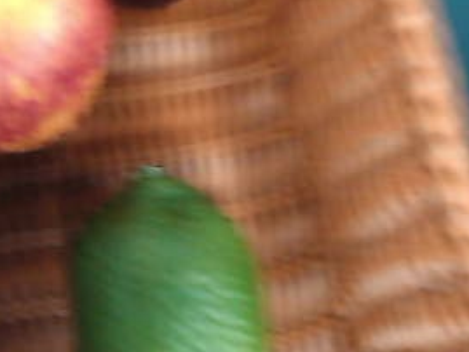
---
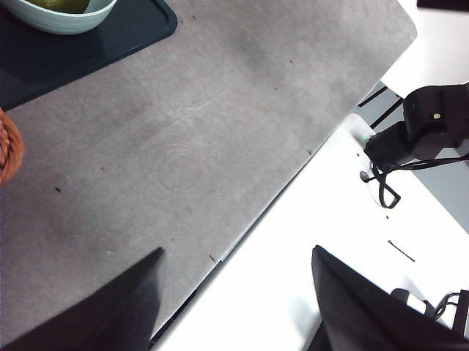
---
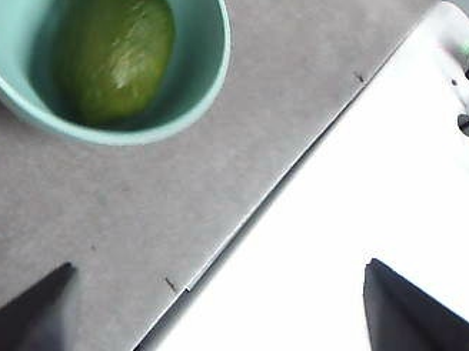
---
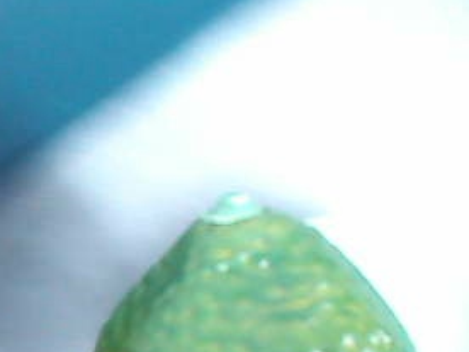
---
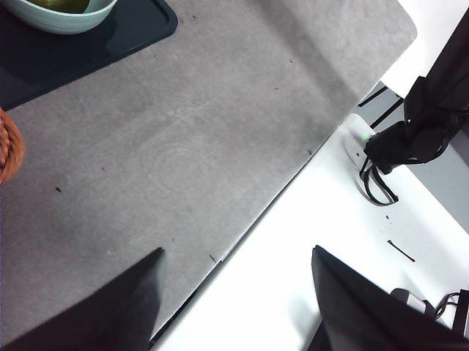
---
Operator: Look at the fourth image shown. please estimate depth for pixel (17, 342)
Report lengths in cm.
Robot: Its depth is about 27 centimeters.
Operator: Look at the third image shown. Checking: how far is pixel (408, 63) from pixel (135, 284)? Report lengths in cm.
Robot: About 29 centimeters, straight-line.
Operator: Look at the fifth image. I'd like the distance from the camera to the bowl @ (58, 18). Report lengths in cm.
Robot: Looks like 32 centimeters.
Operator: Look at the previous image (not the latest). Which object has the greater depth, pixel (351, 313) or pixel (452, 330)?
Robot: Farther: pixel (452, 330)
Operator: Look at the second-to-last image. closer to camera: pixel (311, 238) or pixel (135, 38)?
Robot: Pixel (311, 238) is the nearer one.
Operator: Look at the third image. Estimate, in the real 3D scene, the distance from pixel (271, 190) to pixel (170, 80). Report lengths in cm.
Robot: Roughly 10 centimeters in a straight line.
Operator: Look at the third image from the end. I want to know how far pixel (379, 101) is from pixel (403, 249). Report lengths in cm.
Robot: Just about 11 centimeters.
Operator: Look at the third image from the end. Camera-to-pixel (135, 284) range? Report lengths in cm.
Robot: Maybe 34 centimeters.
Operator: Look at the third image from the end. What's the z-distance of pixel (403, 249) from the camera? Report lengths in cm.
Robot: 44 centimeters or so.
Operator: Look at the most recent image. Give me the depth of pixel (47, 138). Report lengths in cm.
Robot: About 31 centimeters.
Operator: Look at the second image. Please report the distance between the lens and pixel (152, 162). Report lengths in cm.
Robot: Maybe 35 centimeters.
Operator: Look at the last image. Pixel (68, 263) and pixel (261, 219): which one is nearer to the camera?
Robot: The nearer one is pixel (68, 263).
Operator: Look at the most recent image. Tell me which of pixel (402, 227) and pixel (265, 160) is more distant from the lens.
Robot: Looks like pixel (402, 227).
